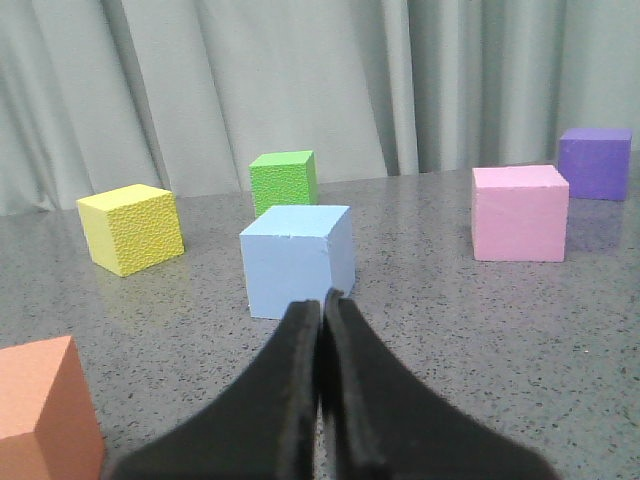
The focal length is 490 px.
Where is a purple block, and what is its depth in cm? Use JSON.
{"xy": [594, 154], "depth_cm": 47.5}
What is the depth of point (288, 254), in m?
0.305
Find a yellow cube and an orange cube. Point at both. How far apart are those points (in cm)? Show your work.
Yellow cube: pixel (130, 222), depth ≈ 41.1 cm
Orange cube: pixel (50, 430), depth ≈ 17.0 cm
Offset across the image ≈ 9.5 cm
Depth offset = 41.1 − 17.0 = 24.1 cm
Total distance = √(offset across the image² + depth offset²) = √(9.5² + 24.1²) = 25.9 cm
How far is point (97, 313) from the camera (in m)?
0.358
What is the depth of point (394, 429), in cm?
6.5
